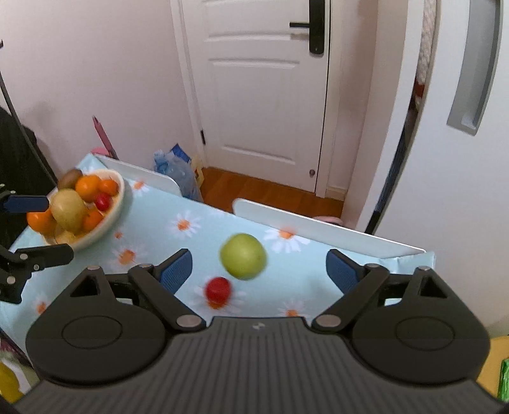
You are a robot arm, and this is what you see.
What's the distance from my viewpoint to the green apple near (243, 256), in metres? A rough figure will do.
Depth: 0.25 m.

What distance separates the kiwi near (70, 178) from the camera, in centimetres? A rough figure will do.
Looks like 36 cm.

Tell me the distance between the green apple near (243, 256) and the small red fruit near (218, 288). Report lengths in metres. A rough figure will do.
About 0.05 m, straight-line.

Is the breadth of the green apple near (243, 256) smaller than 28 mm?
No.

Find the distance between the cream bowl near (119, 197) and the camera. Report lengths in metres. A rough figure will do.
Roughly 0.35 m.

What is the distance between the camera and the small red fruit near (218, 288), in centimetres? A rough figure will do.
Around 25 cm.

